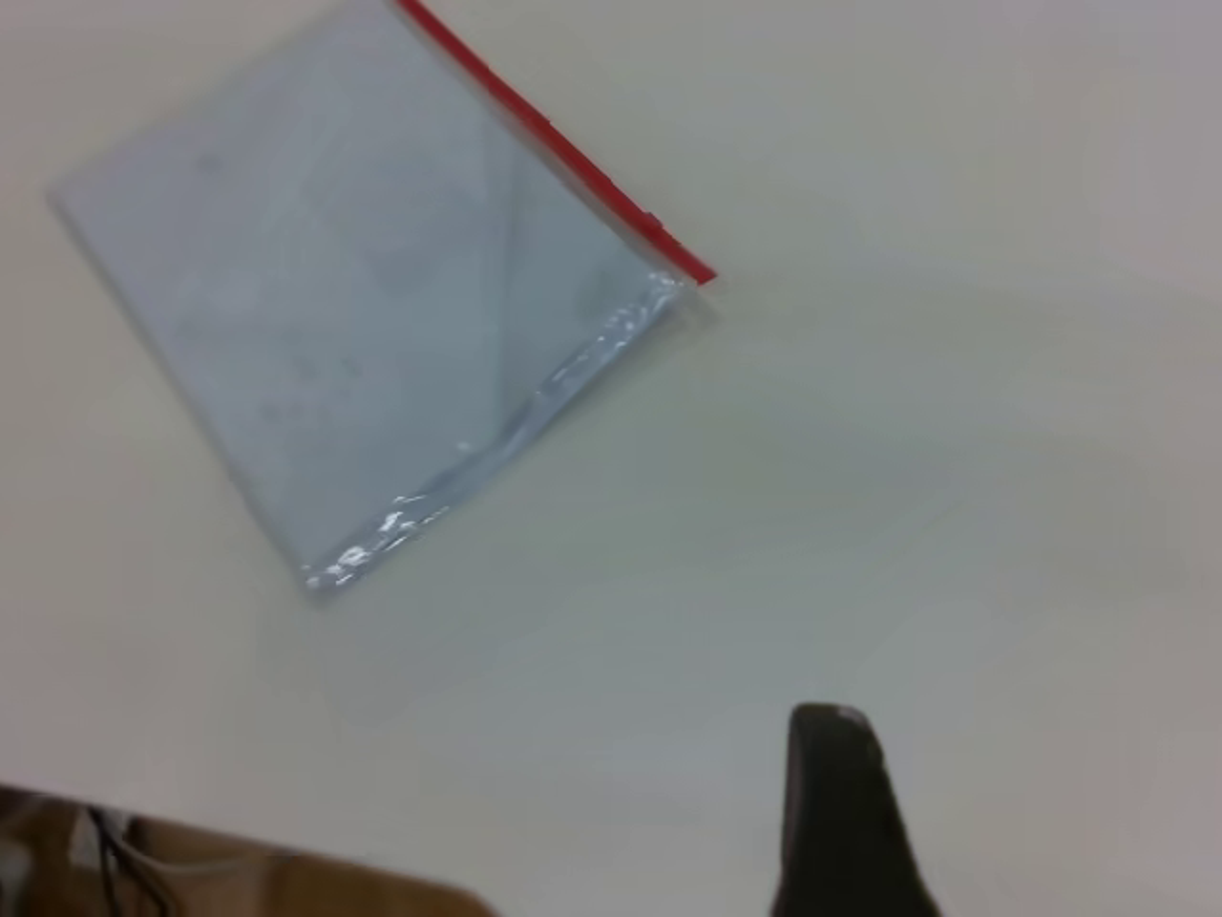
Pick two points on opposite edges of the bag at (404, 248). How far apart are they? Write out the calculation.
Physical size ≈ 23.2 cm
Edge pixels: (184, 398), (566, 138)
Size in the image = √((566 − 184)² + (398 − 138)²) = 462 px
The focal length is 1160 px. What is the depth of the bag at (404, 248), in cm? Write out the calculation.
Distance = focal length × physical size ÷ size in the image = 1160 × 23.2 ÷ 462 = 58.3 cm
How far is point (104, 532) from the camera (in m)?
0.549
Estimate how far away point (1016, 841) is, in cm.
43.6
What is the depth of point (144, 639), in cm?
52.3
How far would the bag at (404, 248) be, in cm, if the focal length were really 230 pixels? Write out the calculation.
Distance = focal length × physical size ÷ size in the image = 230 × 23.2 ÷ 462 = 11.5 cm
